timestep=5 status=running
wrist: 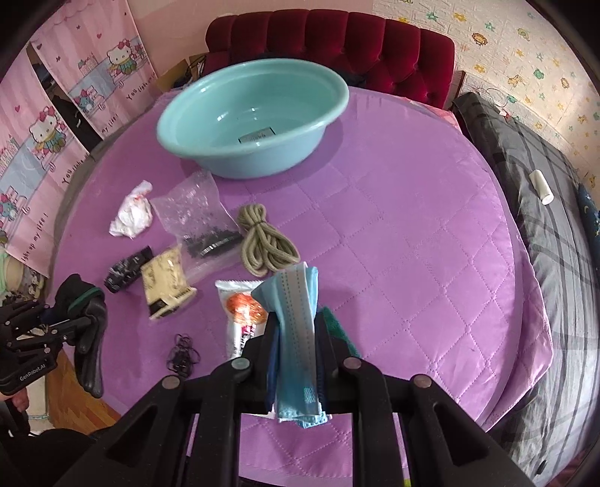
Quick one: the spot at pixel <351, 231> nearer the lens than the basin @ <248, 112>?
yep
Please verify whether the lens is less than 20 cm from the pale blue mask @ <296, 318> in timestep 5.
yep
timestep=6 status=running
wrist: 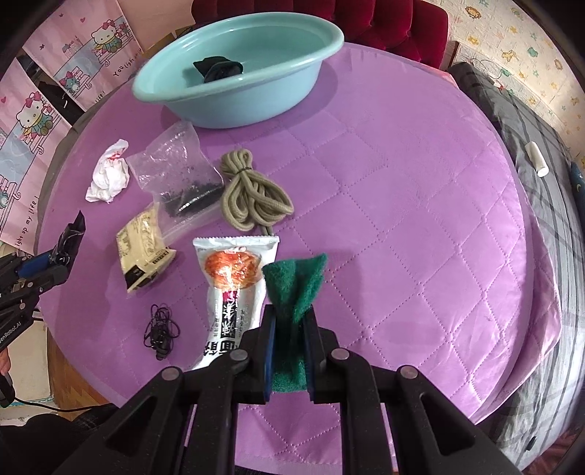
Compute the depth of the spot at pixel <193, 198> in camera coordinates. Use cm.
20.8 cm
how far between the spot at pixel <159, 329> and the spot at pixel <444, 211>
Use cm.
31.0 cm
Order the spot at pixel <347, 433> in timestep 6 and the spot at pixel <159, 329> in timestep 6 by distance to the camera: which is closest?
the spot at pixel <347, 433> in timestep 6
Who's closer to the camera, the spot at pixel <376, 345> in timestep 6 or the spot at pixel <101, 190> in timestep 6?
the spot at pixel <376, 345> in timestep 6
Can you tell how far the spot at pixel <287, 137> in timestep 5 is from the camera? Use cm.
20.4 cm
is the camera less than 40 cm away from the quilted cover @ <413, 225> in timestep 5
yep
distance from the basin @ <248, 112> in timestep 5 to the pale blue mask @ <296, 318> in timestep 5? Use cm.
39.6 cm
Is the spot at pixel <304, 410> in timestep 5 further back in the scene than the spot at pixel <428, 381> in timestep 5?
yep
